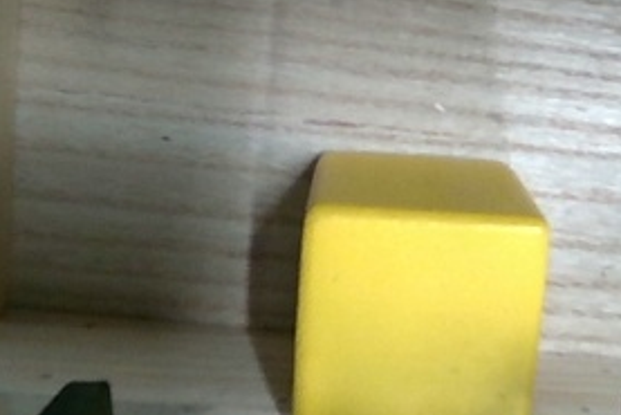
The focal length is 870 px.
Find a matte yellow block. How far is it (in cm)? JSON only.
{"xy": [424, 247], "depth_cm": 17.1}
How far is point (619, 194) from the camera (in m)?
0.222
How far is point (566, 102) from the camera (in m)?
0.217
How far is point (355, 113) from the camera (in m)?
0.213
